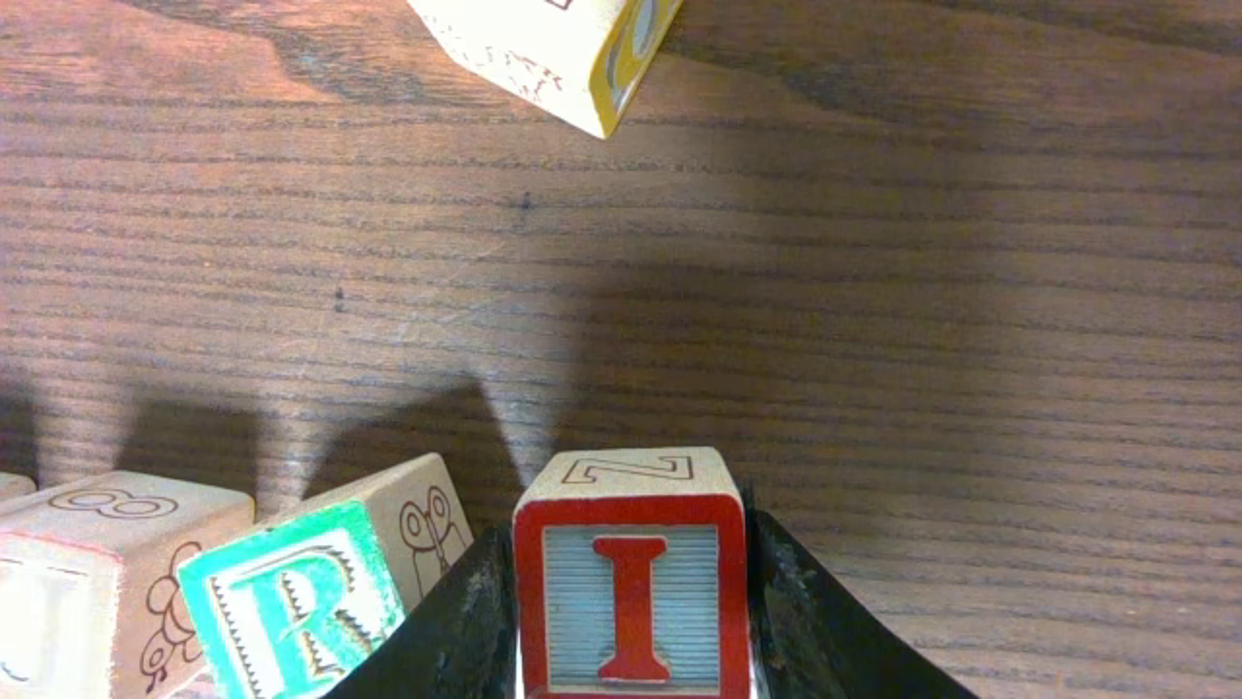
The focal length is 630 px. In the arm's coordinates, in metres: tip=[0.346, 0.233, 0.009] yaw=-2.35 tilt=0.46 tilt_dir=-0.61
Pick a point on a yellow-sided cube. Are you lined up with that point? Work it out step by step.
Yellow-sided cube: at (563, 51)
Spot straight below the gripper: (613, 577)
Offset right in the picture ≈ -0.005 m
Offset up in the picture ≈ 0.072 m
Picture right, in the arm's axes = (cos(yaw), sin(yaw)) = (cos(-2.35), sin(-2.35)) = (-0.703, -0.711)
Picture up, in the arm's axes = (-sin(yaw), cos(yaw)) = (0.711, -0.703)
Move = offset right × picture right + offset up × picture up = -0.005 × (-0.703, -0.711) + 0.072 × (0.711, -0.703) = (0.055, -0.047) m
Target = tip + move = (0.346, 0.233) + (0.055, -0.047) = (0.401, 0.186) m
Length of the move = √(0.055² + (-0.047)²) = 0.072 m
Lined up (within 0.02 m)? 0.072 ≥ 0.02, so no
